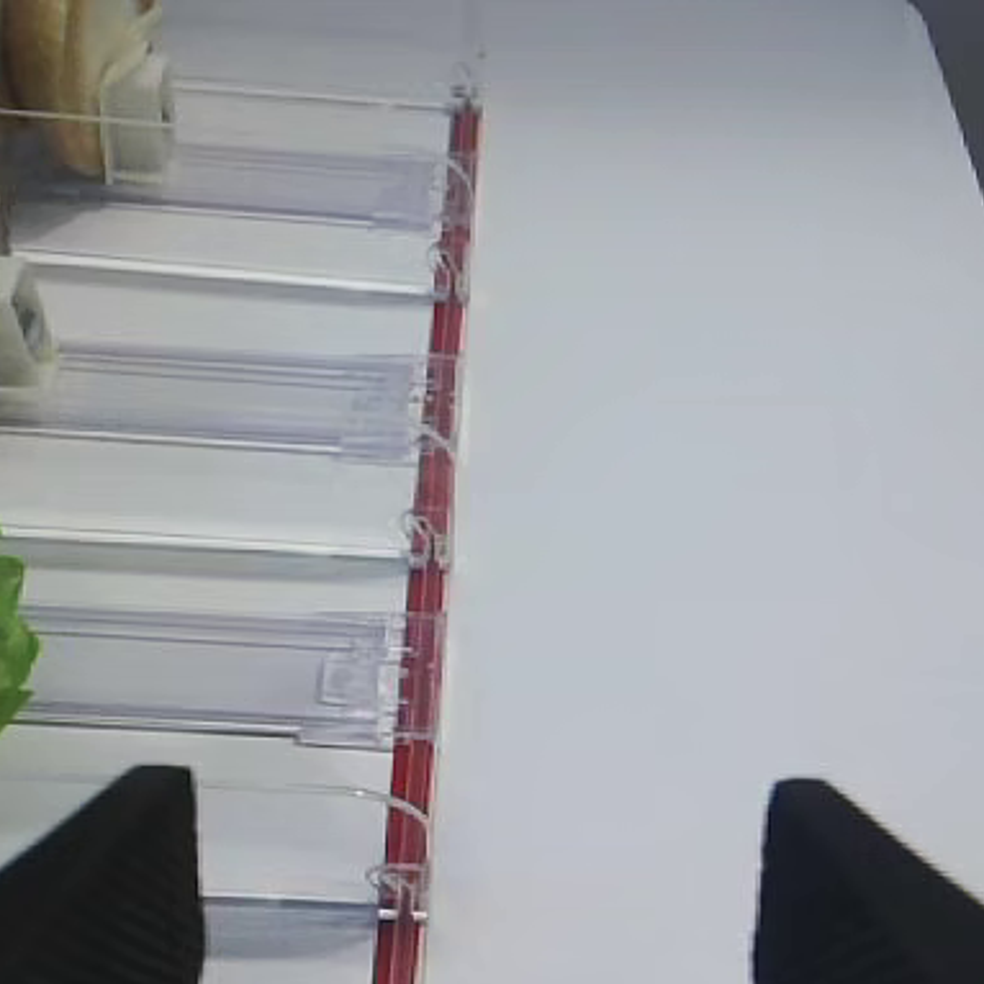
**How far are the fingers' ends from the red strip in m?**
0.181

